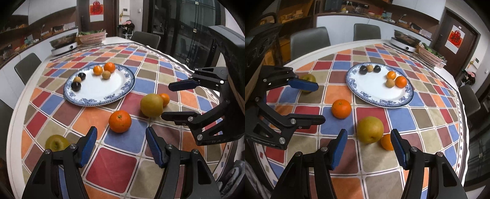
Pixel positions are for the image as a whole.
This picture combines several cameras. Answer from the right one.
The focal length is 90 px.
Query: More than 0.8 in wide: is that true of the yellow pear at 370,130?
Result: yes
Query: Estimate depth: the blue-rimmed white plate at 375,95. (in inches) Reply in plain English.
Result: The camera sees the blue-rimmed white plate at 375,95 at a depth of 9.8 in.
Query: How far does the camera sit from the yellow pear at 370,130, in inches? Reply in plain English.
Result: In camera coordinates, the yellow pear at 370,130 has a depth of 5.6 in.
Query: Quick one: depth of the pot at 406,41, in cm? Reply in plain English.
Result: Seen from the camera, the pot at 406,41 lies at a depth of 59.8 cm.
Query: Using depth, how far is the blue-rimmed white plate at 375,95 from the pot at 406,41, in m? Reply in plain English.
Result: Taking depth into account, the blue-rimmed white plate at 375,95 and the pot at 406,41 are 0.669 m apart.
